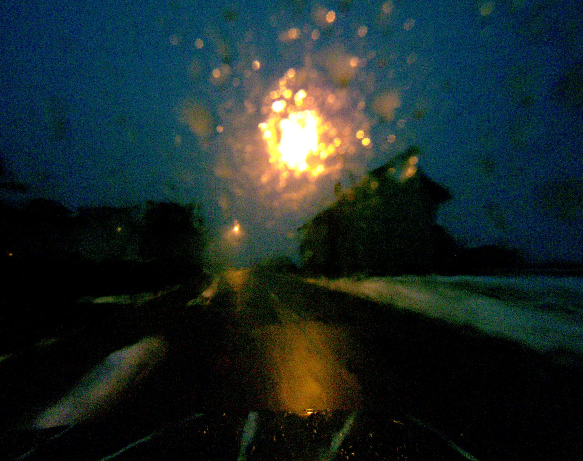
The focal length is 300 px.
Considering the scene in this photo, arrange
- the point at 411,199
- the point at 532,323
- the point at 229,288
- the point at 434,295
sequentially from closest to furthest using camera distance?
the point at 532,323 < the point at 434,295 < the point at 229,288 < the point at 411,199

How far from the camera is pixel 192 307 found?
31.0 feet

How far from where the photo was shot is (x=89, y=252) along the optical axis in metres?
27.7

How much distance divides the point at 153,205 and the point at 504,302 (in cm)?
1534

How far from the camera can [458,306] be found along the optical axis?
8.90 metres

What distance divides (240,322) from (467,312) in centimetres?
590

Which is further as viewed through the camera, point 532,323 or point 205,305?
point 205,305

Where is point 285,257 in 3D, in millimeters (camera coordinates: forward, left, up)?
(57990, 1497, -5333)

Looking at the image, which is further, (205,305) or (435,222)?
(435,222)

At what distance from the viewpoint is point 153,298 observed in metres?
10.7

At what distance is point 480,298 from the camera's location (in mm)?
9200

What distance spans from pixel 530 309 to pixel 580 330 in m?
1.61

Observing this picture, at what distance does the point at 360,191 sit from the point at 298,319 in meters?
21.9

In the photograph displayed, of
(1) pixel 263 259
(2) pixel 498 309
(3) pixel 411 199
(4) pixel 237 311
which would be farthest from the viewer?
(1) pixel 263 259

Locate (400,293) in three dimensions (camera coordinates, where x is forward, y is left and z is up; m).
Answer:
(11.98, -4.09, -2.45)

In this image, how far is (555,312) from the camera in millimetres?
7297

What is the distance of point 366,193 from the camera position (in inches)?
1164

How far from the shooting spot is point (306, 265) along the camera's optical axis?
1487 inches

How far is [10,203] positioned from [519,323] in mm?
37983

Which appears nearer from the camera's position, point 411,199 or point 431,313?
point 431,313

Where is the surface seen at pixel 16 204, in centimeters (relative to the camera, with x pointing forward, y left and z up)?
(2740, 2786, 275)

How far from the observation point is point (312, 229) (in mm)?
35556

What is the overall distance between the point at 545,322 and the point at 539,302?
175 cm
